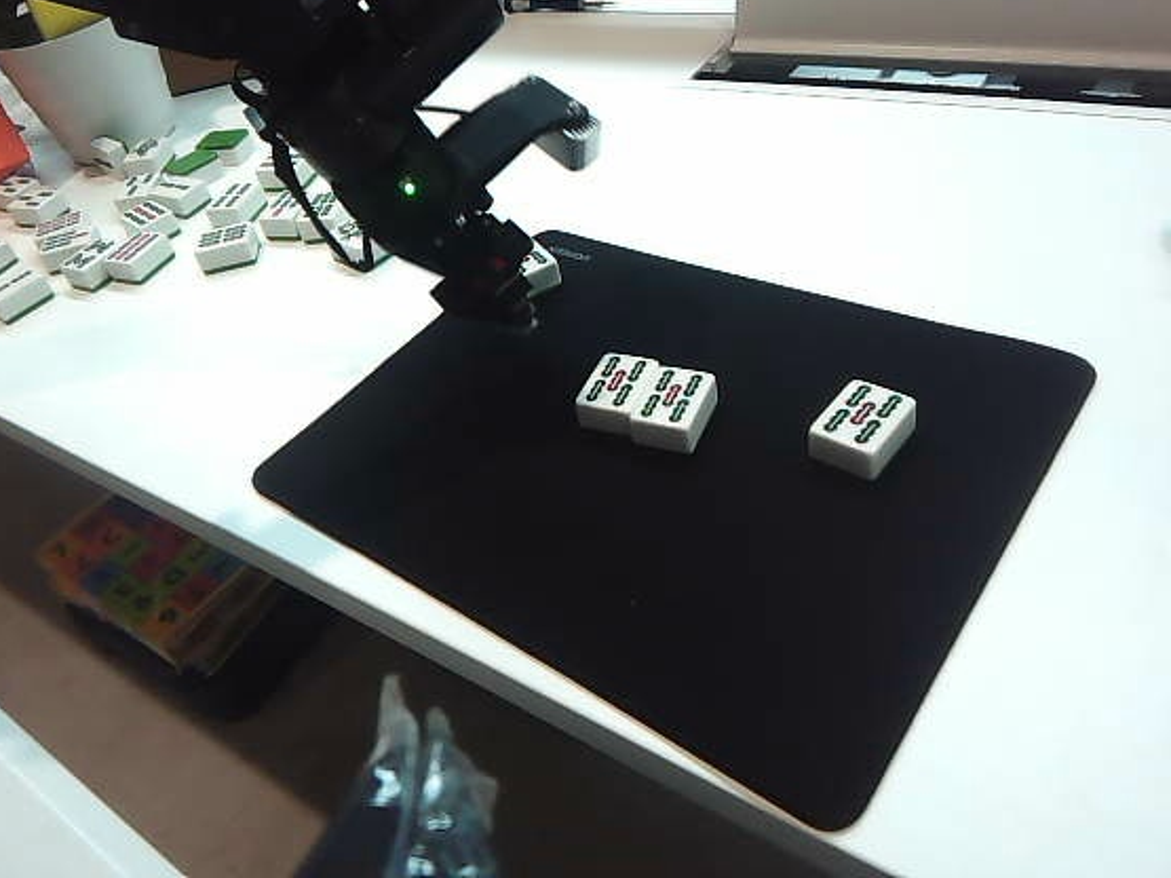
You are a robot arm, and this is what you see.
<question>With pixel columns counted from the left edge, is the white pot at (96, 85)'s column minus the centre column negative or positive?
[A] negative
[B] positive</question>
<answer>[A] negative</answer>
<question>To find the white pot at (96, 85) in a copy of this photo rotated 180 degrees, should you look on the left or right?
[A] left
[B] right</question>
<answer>[B] right</answer>
